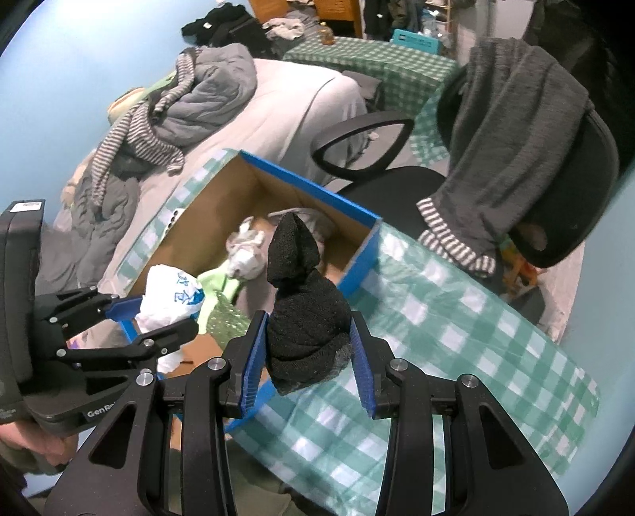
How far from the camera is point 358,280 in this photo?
0.972ft

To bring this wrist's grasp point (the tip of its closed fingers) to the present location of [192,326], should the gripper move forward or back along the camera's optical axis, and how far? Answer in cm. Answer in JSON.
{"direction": "forward", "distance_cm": 3.4}

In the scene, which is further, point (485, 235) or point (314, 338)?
point (485, 235)

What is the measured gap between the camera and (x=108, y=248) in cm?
84.3

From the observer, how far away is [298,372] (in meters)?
0.10

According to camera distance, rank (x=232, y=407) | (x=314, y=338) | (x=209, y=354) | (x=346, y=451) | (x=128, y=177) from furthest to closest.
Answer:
(x=128, y=177), (x=209, y=354), (x=346, y=451), (x=314, y=338), (x=232, y=407)

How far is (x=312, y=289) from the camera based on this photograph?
110 millimetres

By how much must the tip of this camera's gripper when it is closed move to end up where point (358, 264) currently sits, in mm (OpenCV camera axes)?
(49, -30, 110)

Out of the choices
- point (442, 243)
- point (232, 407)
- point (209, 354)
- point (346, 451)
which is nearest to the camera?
point (232, 407)

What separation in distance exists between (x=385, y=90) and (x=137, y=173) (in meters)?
1.46

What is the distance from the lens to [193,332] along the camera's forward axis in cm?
16.4

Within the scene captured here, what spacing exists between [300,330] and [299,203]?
10.28 inches

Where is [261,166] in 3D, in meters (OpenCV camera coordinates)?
(-0.061, -0.123, 0.312)

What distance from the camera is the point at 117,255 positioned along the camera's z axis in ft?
2.78

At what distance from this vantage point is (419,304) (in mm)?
295

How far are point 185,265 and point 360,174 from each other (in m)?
0.52

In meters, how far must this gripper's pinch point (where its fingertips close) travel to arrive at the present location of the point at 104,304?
0.16

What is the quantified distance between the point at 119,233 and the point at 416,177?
1.18m

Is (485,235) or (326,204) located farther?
(485,235)

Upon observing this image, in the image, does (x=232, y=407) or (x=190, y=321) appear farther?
(x=190, y=321)

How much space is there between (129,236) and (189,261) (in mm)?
785

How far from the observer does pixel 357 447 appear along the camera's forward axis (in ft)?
0.80

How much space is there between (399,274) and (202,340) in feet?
1.01

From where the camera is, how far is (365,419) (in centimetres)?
25.8

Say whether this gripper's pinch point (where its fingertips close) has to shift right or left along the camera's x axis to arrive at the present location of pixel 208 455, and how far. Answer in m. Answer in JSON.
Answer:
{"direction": "left", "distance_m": 0.025}

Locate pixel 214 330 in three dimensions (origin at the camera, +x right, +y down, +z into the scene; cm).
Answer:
(-13.6, 10.6, 33.1)

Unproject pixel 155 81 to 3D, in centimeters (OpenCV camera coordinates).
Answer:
(-115.3, -134.0, 123.2)
